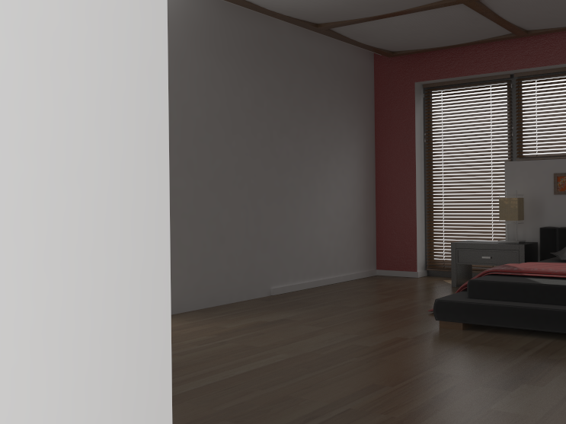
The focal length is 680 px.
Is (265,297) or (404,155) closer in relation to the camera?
(265,297)

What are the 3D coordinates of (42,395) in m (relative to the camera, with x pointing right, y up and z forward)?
(-0.17, -0.13, 0.50)

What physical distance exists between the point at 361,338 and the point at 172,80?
2402mm

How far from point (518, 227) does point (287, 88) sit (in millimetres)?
2587

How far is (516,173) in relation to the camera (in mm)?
6461

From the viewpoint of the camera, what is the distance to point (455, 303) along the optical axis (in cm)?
429

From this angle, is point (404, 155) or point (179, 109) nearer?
point (179, 109)

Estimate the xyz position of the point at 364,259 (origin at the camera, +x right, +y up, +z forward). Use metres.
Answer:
(0.89, -0.51, 7.33)

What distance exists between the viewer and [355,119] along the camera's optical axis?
7.18 m

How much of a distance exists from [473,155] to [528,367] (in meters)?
4.01

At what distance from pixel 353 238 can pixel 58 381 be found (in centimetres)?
670

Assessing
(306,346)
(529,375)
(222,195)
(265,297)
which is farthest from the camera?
(265,297)

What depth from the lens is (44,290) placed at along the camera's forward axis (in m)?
0.50

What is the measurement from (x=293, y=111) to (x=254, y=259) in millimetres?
1472

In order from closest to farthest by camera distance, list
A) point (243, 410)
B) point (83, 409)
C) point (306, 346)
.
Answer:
point (83, 409) → point (243, 410) → point (306, 346)

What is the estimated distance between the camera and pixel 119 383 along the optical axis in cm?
55

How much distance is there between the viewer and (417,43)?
252 inches

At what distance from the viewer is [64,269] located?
513 millimetres

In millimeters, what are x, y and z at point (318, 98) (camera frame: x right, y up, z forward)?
(345, 1117, 6621)

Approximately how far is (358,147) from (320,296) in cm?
201

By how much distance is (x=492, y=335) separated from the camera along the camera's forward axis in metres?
4.11

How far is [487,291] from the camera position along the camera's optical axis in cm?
431

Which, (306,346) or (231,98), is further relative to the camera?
(231,98)
